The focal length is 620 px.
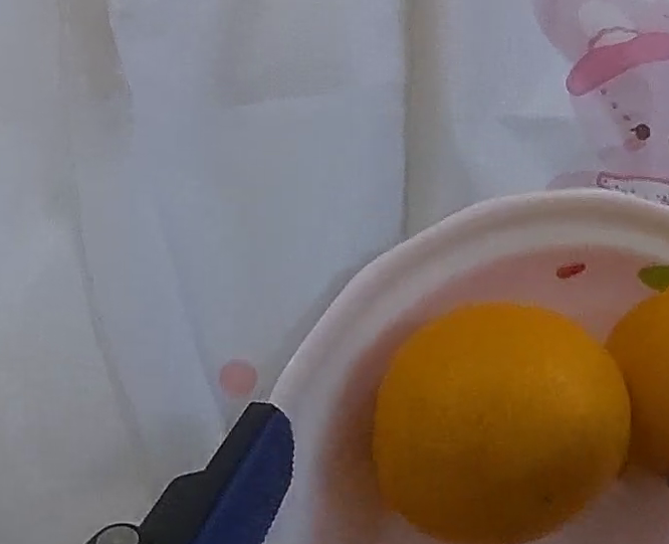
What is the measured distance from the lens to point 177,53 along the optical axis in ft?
0.598

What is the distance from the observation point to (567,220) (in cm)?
16.9

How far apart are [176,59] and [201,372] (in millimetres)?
94

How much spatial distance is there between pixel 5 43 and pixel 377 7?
127 mm

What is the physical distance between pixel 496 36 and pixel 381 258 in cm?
9.6

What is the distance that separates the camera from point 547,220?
0.553 ft

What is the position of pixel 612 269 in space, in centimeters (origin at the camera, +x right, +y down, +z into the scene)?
(8.3, 0.0, 17.3)

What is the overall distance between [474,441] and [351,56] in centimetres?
12.3

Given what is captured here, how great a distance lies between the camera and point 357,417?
16.1 cm

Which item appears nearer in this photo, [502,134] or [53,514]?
[53,514]

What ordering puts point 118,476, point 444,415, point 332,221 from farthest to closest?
point 332,221, point 118,476, point 444,415

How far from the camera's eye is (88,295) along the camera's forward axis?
16.4cm

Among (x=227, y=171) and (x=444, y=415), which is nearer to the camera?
(x=444, y=415)

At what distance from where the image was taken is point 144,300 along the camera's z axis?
166 millimetres

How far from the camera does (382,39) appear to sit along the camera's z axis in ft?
0.618

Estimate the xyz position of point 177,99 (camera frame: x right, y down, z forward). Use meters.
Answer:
(-0.050, -0.051, 0.180)

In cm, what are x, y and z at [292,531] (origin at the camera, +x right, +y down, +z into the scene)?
(-1.3, 6.5, 14.8)

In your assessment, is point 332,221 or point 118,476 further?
point 332,221

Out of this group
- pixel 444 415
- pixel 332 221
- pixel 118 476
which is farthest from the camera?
pixel 332 221

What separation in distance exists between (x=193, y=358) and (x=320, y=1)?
11.8cm

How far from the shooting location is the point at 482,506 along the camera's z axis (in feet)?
0.423

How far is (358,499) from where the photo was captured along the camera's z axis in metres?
0.161

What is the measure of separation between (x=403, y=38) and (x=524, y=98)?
0.046 meters
